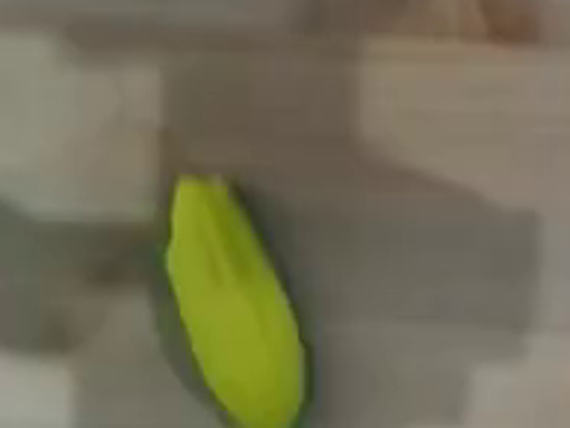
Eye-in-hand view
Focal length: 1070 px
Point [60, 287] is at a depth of 34.6cm.
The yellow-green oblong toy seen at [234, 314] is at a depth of 32.4cm.
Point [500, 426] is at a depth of 37.5cm.
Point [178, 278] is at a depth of 33.0cm.
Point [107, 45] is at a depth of 34.8cm.
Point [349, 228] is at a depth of 36.4cm.
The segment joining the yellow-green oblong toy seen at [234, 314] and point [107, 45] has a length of 9.7cm.
